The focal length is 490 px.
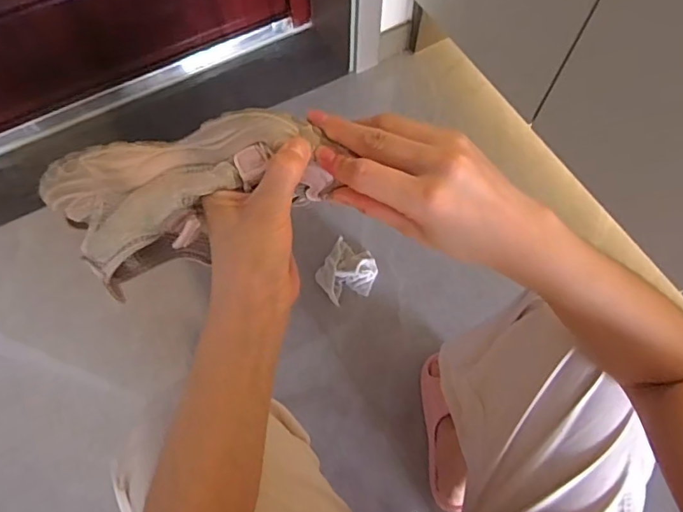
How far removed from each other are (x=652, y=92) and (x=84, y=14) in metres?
0.996

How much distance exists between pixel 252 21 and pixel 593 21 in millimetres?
752

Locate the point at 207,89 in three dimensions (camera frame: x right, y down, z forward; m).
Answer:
(-0.332, -0.412, 1.242)

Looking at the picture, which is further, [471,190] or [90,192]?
[90,192]

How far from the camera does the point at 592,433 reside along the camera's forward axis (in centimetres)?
45.2

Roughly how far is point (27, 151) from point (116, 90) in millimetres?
240

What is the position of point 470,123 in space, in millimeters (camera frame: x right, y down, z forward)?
(316, -321, 1210)

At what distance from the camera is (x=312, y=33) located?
126.8cm

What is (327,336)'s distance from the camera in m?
0.928

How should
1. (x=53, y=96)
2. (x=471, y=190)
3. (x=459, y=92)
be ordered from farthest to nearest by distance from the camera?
1. (x=459, y=92)
2. (x=53, y=96)
3. (x=471, y=190)

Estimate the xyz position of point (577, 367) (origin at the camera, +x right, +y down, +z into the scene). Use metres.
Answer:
(0.216, 0.102, 0.446)

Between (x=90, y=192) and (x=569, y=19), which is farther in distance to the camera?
(x=569, y=19)

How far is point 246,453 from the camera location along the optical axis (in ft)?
1.124

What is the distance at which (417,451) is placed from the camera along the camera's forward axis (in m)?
0.847

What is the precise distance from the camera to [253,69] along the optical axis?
1270mm

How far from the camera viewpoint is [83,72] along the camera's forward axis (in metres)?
1.054

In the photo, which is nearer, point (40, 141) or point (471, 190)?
point (471, 190)

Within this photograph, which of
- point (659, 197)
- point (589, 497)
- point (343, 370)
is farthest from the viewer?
point (343, 370)

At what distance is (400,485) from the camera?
2.722 feet

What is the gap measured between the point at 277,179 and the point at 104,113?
3.394 ft

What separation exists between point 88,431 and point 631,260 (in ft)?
3.631

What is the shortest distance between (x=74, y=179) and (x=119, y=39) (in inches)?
34.13

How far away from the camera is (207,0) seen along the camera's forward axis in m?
1.075
